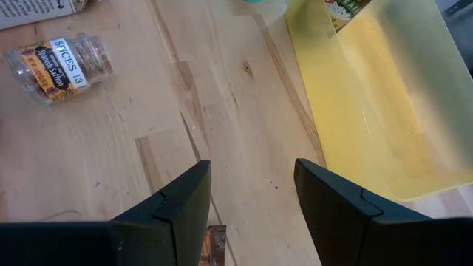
**Question:** how far do the fingers have to go forward to get to the yellow tray at (x=388, y=81)
No need to be exact.
**Answer:** 236 mm

**Question:** left/right distance from the fingertips to the yellow tray at (x=388, y=81)
No need to be exact.
**Answer:** right: 200 mm

**Question:** Aligning with the small spice jar at (x=58, y=66). Lateral correction? Vertical correction? No need to be exact.
**Answer:** left: 130 mm / up: 41 mm

**Question:** how far till the fingertips are even with the small spice jar at (x=58, y=66)
No need to be exact.
**Answer:** 69 mm

